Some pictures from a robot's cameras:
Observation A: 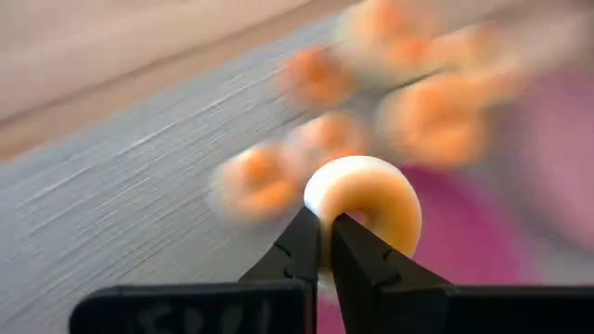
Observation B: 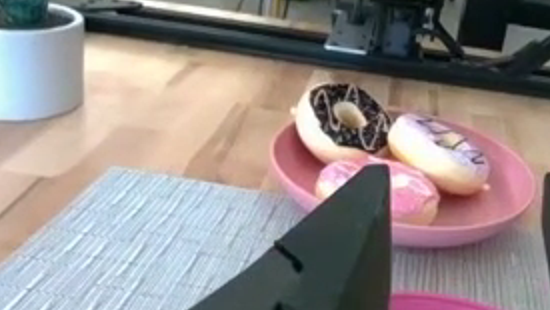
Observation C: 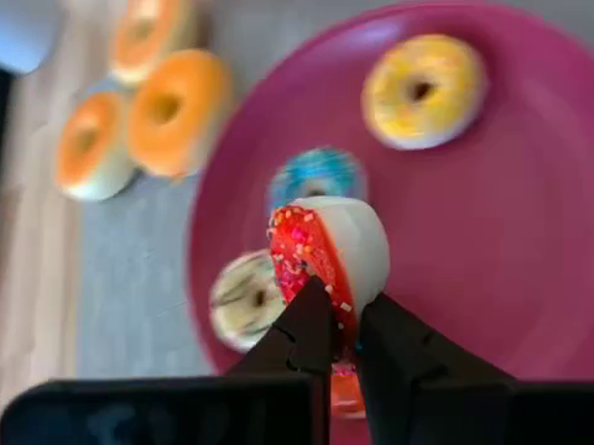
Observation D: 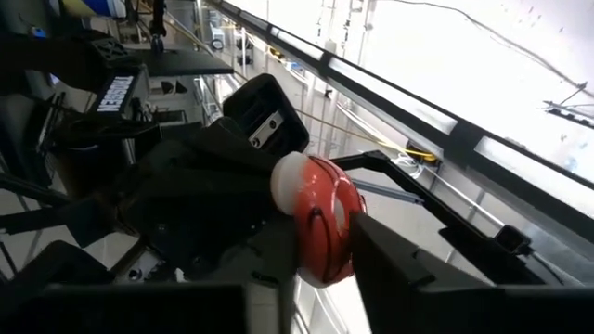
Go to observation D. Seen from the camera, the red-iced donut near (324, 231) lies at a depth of 9.7 cm.
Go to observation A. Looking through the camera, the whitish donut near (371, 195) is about 10.6 cm away.
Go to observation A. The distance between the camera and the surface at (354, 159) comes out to 11.0 cm.
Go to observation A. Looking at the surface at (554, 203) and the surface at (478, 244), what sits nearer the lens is the surface at (478, 244).
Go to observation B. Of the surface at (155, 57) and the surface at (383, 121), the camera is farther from the surface at (155, 57).
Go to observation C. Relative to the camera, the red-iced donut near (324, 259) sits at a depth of 9.5 cm.
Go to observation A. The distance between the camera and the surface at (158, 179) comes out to 19.9 cm.
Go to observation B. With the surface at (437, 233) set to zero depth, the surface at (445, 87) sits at 26.8 cm.
